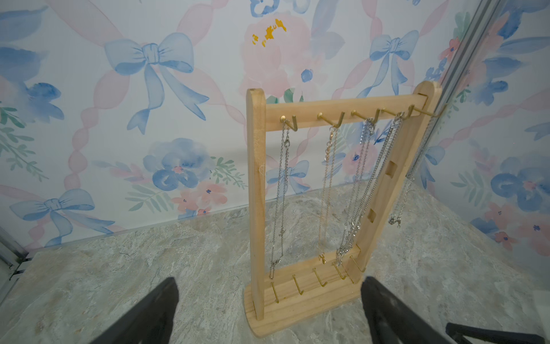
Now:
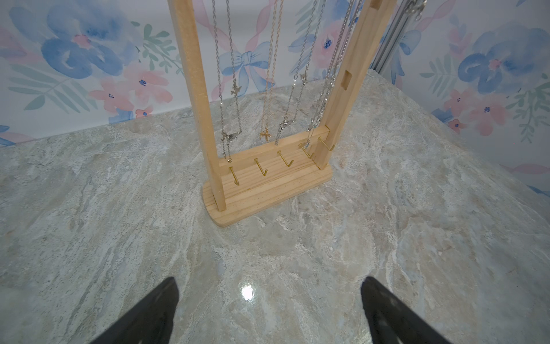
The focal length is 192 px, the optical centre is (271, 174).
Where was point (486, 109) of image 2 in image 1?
[536, 227]
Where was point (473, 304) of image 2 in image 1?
out of view
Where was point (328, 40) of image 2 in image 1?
[356, 155]
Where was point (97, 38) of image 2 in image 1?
[187, 167]
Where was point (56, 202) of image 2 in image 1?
[132, 291]
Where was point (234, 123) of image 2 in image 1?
[274, 225]
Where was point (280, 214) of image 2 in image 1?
[314, 331]
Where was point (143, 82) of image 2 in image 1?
[208, 191]
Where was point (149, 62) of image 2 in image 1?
[216, 178]
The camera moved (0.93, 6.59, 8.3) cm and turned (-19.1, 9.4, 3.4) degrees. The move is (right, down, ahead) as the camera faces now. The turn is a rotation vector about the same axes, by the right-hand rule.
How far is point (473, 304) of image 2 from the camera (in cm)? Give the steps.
Match in image 1: out of view, so can't triangulate
Estimated depth ≈ 28.7 cm
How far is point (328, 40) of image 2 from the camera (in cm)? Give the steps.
Match in image 1: (356, 155)
Lens distortion: small, but non-square pixels can throw off triangulation
Estimated depth ≈ 54.8 cm
